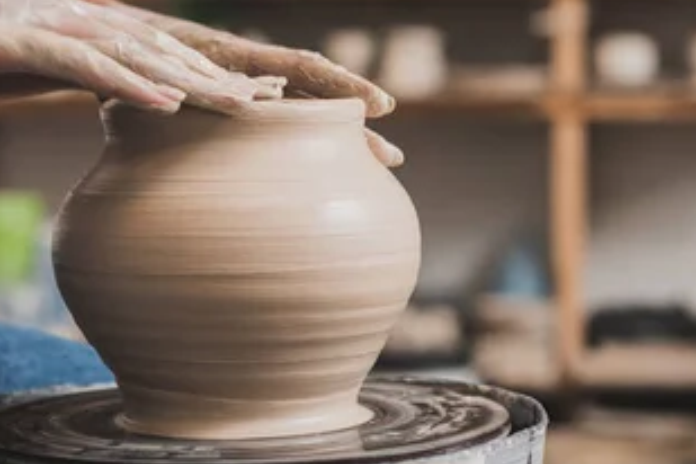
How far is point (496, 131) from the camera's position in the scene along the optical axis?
503 centimetres

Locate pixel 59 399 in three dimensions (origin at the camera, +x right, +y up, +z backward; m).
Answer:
(-0.23, -0.13, -1.30)

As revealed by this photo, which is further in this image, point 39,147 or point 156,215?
point 39,147

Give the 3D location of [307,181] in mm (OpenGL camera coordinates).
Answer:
(-28, 35, -1138)

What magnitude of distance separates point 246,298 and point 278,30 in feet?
12.9

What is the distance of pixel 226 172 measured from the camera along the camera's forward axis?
1.13m

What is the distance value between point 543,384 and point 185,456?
3.36m

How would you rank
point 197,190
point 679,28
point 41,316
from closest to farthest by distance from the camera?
point 197,190 → point 41,316 → point 679,28

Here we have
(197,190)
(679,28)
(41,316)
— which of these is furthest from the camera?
(679,28)

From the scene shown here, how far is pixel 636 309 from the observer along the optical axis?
4.60 metres

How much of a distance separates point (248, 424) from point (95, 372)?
40 centimetres

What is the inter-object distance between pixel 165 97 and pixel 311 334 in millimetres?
192

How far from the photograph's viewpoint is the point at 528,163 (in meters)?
5.02

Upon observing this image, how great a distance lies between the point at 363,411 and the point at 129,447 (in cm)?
20

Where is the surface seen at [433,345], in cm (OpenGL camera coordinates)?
(22, -29, -424)

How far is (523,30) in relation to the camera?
497cm

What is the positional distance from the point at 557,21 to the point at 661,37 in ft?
1.89

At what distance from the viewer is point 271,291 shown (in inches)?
43.9

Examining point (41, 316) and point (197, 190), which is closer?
point (197, 190)

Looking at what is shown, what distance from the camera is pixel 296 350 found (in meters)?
1.14

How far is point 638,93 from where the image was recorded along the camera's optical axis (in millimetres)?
4377

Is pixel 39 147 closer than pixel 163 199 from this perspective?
No

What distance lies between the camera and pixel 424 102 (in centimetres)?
444
